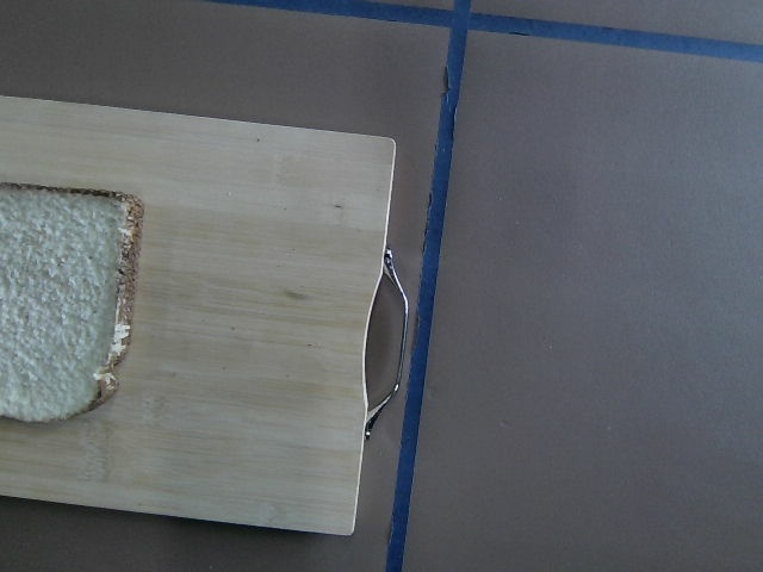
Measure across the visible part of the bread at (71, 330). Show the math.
Actual size ≈ 13.9 cm
Opposite edges: (71, 188), (71, 416)
Size in the image = 416 - 188 = 228 px
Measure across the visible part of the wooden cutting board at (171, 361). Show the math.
Actual size ≈ 24.7 cm
Opposite edges: (155, 512), (198, 118)
Size in the image = √((198 - 155)² + (512 - 118)²) = 396 px
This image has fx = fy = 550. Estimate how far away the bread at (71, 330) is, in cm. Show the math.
Distance = focal length × actual size / size in the image = 550 × 13.9 / 228 = 33.5 cm
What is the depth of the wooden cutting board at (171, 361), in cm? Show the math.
Distance = focal length × actual size / size in the image = 550 × 24.7 / 396 = 34.3 cm
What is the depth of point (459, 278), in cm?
34.9
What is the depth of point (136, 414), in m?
0.343
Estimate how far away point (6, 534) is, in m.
0.354
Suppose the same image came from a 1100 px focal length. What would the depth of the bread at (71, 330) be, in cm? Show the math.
Distance = focal length × actual size / size in the image = 1100 × 13.9 / 228 = 67.1 cm
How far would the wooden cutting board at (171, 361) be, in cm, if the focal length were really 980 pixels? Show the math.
Distance = focal length × actual size / size in the image = 980 × 24.7 / 396 = 61.1 cm
